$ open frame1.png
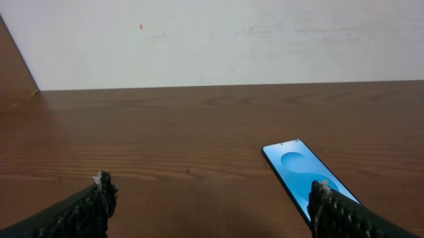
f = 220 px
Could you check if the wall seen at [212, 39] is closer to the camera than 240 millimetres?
no
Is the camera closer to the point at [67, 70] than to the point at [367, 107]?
no
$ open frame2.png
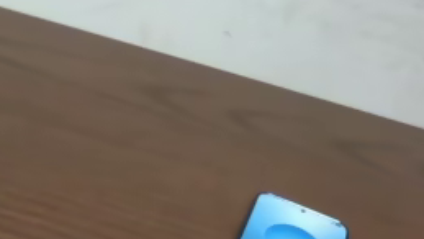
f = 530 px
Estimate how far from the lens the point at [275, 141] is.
509 millimetres
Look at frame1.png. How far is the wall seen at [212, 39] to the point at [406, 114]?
462 millimetres
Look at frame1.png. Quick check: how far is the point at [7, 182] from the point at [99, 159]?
134 millimetres
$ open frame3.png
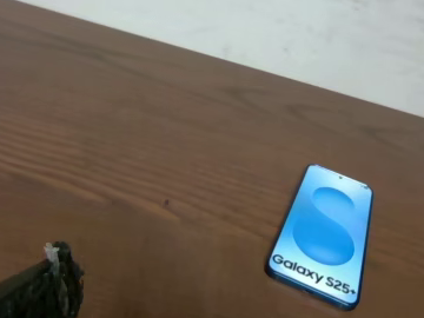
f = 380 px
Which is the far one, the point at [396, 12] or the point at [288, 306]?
the point at [396, 12]
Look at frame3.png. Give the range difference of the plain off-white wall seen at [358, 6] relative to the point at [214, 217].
187 millimetres
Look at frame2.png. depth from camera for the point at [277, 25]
594 millimetres
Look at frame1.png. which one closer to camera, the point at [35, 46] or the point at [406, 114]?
the point at [406, 114]
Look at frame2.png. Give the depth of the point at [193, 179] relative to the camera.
417 millimetres
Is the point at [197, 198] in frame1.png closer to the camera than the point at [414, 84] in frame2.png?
yes
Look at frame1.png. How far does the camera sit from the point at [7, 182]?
332 millimetres
